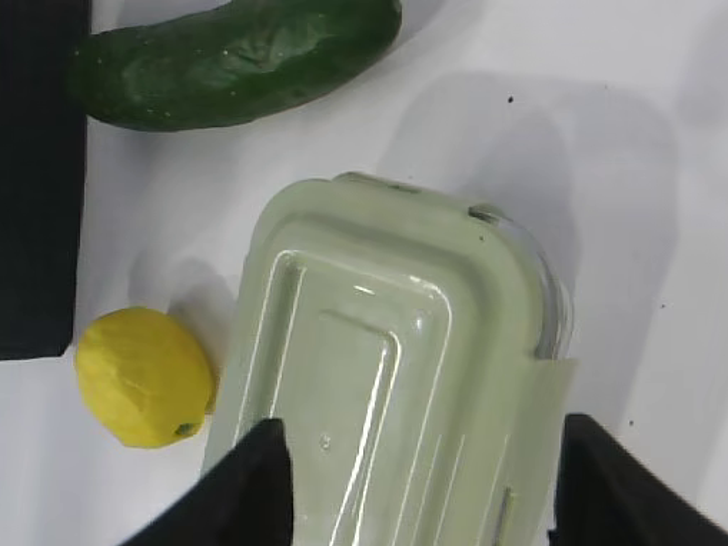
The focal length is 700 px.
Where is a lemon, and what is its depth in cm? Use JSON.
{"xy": [146, 385], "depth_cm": 27.6}
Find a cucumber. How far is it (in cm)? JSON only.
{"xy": [239, 63], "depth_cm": 24.8}
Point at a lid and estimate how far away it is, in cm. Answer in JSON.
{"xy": [398, 328], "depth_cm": 18.4}
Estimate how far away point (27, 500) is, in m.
0.397
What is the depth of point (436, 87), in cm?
24.7
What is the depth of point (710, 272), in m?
0.198
